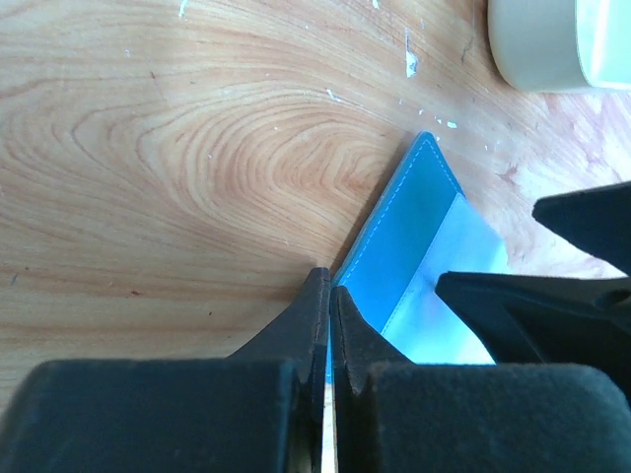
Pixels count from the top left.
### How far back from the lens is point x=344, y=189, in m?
around 0.155 m

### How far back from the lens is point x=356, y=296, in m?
around 0.161 m

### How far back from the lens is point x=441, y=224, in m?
around 0.191 m

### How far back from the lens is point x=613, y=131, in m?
around 0.402 m

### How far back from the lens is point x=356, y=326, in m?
around 0.101 m

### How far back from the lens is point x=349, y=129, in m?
around 0.152 m

